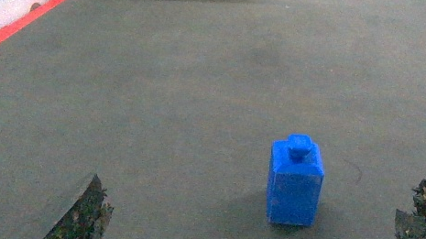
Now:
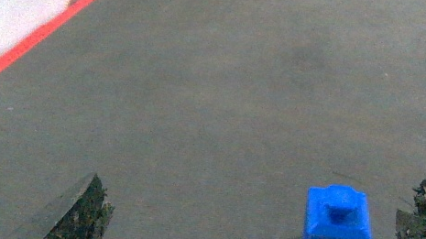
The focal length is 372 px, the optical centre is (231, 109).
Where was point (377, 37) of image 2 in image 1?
[323, 42]
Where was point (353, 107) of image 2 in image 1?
[304, 95]
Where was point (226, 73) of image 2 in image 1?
[191, 69]
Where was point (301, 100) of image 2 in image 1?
[260, 89]
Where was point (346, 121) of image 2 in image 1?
[299, 105]
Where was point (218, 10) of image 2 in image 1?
[180, 17]
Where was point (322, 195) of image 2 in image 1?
[284, 144]
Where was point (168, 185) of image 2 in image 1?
[145, 156]
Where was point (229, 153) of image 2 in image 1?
[199, 130]
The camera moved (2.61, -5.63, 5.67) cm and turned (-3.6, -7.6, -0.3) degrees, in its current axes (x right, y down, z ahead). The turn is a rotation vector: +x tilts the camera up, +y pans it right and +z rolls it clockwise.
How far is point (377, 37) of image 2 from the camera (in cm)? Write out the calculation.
Same point in image 1: (323, 42)
Lens distortion: small
Without the rotation = (323, 42) rotated by (3.6, 7.6, 0.3) degrees = (380, 15)
Shift in y = 15 - 37 = -22 px
Pixels from centre = 15 - 109 = -94 px
Depth = (focal length * move down - pixels from centre * move ahead) / shift = (372 * (-5.63) - (-94) * 5.67) / (-22) = (-2094.36 - (-532.98)) / (-22) = -1561.38 / (-22) = 71.0 cm
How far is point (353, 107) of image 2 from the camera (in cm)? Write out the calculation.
Same point in image 1: (304, 95)
Lens distortion: small
Without the rotation = (304, 95) rotated by (3.6, 7.6, 0.3) degrees = (358, 71)
Shift in y = 71 - 107 = -36 px
Pixels from centre = 71 - 109 = -38 px
Depth = (focal length * move down - pixels from centre * move ahead) / shift = (372 * (-5.63) - (-38) * 5.67) / (-36) = (-2094.36 - (-215.46)) / (-36) = -1878.9 / (-36) = 52.2 cm
